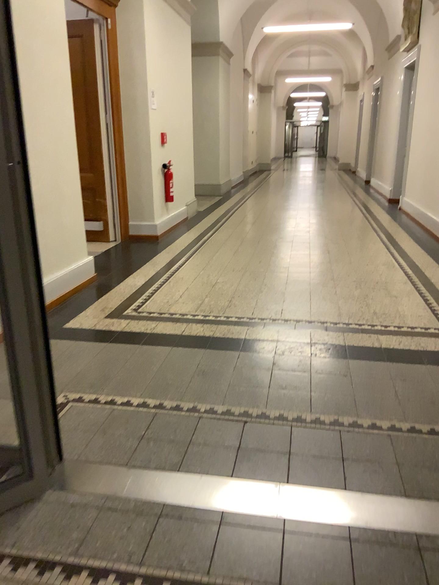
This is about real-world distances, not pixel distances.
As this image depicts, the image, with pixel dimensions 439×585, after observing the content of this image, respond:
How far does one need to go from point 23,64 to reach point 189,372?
2.32m

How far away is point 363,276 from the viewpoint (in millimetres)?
4227

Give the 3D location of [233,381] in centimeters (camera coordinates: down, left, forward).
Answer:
(48, -7, 243)

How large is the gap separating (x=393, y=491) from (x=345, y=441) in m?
0.30

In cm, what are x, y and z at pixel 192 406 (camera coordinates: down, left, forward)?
(55, 12, 220)

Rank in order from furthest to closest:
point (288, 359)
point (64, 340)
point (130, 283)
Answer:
point (130, 283) > point (64, 340) > point (288, 359)

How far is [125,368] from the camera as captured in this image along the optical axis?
2.60 meters

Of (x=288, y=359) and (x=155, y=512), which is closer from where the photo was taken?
(x=155, y=512)

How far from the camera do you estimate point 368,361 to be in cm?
266

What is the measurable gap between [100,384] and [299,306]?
5.42 feet

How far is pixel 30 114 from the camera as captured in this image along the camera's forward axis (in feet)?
10.9

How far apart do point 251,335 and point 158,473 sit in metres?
1.36

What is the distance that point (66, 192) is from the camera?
3688 mm

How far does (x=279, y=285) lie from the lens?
3998 mm

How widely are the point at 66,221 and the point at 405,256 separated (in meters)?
3.24

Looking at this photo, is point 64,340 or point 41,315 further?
point 64,340

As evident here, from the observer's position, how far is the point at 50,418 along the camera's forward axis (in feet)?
5.53

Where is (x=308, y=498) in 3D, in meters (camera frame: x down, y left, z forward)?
(0.71, -0.30, 1.63)

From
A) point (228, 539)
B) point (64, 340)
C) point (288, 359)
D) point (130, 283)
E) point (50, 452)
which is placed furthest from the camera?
point (130, 283)

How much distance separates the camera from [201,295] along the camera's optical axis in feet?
12.4

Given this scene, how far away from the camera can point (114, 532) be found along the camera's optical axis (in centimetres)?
150

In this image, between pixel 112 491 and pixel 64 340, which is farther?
pixel 64 340

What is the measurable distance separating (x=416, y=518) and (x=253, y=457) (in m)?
0.59
